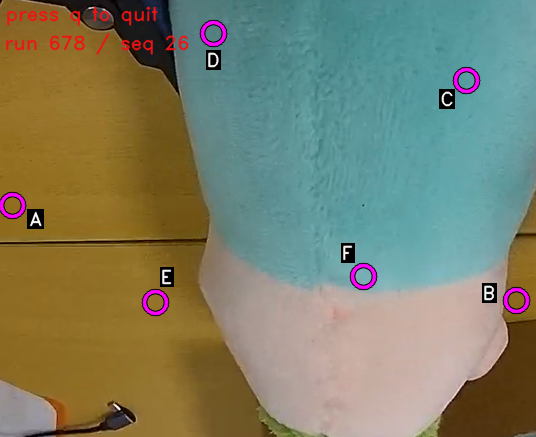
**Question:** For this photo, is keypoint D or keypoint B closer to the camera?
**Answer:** The nearer one is keypoint D.

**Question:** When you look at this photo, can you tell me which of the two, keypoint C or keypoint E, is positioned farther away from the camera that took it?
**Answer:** The farther one is keypoint E.

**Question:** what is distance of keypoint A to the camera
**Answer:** Around 7.8 inches.

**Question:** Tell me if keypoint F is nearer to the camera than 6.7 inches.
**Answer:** Yes.

